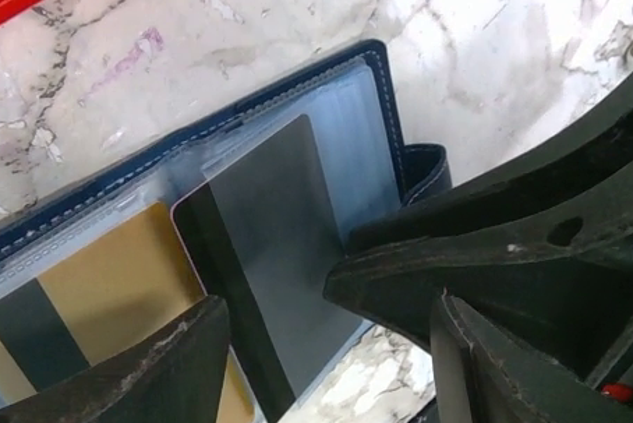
Question: I'm trying to figure out the layout here. Is the grey credit card at (254, 219) on the left or the right of the gold credit card at (110, 295) in the photo?
Answer: right

Question: Image question: is the gold credit card at (110, 295) up or down from the grey credit card at (254, 219)?
Answer: down

Question: Would 7 cm of travel straight ahead put the fingertips further forward than the grey credit card at (254, 219)? Answer yes or no.
Answer: yes

